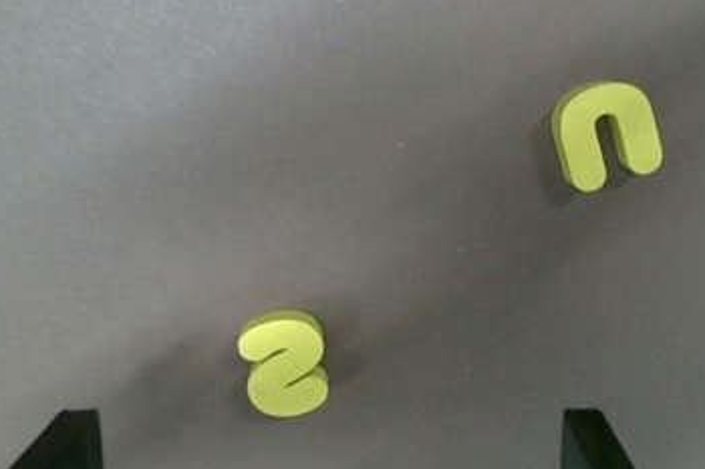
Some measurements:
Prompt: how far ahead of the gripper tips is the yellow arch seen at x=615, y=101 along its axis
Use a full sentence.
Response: The gripper's remaining advance to be level with the yellow arch seen at x=615, y=101 is 0.027 m.

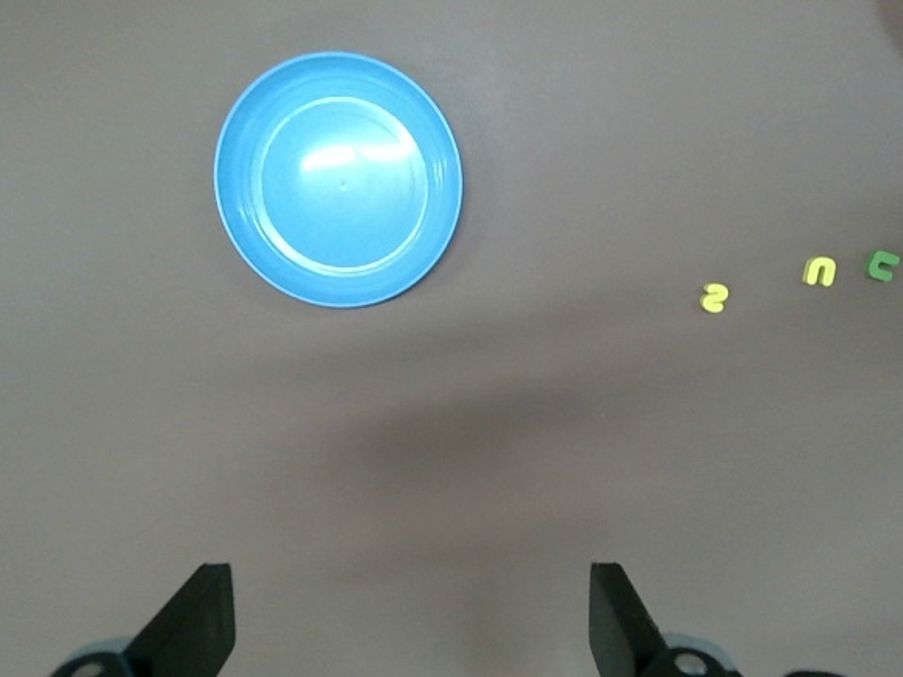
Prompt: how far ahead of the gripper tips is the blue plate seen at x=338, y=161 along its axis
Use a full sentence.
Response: The gripper's remaining advance to be level with the blue plate seen at x=338, y=161 is 0.344 m.

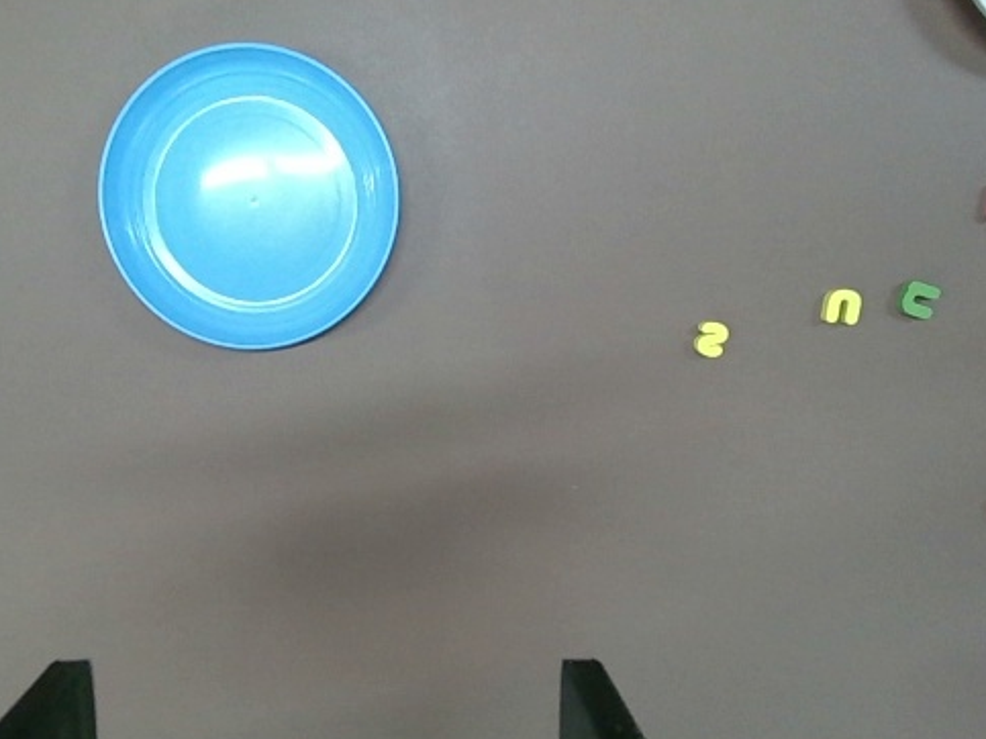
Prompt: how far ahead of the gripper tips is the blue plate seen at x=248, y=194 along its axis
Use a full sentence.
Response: The gripper's remaining advance to be level with the blue plate seen at x=248, y=194 is 0.383 m.

